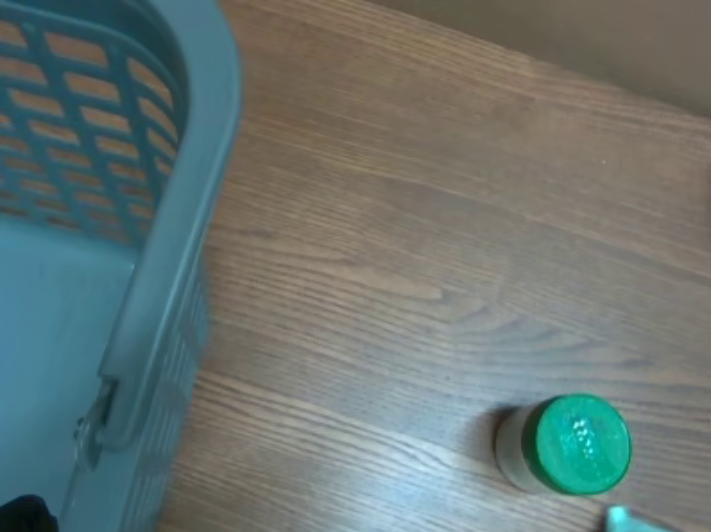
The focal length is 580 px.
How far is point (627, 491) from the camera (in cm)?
45.7
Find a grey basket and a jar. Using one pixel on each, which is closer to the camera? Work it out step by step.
Grey basket: at (15, 126), depth ≈ 30.1 cm
Jar: at (565, 446), depth ≈ 37.2 cm
Compare the depths: 30.1 < 37.2
Answer: grey basket
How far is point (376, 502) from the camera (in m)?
0.436
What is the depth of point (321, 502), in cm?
43.2
